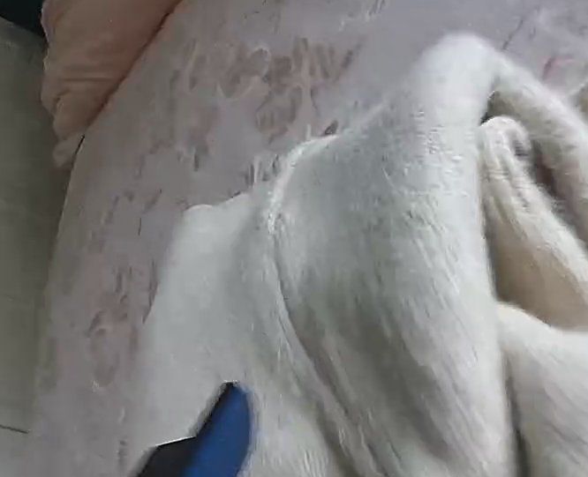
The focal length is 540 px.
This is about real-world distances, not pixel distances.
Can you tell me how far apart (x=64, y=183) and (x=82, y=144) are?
0.774 meters

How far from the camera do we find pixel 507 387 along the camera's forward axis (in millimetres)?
120

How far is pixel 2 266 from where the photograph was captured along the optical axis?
5.161 feet

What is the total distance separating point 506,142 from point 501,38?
137 millimetres

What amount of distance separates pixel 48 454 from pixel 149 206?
40.3 centimetres

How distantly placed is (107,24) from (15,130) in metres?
1.078

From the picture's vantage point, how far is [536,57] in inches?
8.81

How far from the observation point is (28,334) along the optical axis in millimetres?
1520

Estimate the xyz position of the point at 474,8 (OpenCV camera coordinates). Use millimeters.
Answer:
(94, -129, 272)

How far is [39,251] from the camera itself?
169.2cm

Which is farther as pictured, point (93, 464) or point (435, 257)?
point (93, 464)

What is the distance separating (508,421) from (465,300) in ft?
0.103

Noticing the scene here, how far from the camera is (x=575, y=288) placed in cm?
12.1

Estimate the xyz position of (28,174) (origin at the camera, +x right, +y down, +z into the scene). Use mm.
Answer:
(-971, -231, 1810)

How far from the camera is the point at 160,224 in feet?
1.829

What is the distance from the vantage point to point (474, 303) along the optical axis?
0.416ft

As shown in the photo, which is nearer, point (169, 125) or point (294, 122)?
point (294, 122)

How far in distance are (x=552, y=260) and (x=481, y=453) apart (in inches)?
2.01

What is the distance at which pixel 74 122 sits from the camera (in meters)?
1.183

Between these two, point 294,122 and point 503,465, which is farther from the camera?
point 294,122

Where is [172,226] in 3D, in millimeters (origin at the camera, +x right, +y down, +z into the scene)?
(-118, -12, 522)

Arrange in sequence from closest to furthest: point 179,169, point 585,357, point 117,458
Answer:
point 585,357, point 117,458, point 179,169

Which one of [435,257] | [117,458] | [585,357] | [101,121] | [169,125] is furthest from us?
[101,121]
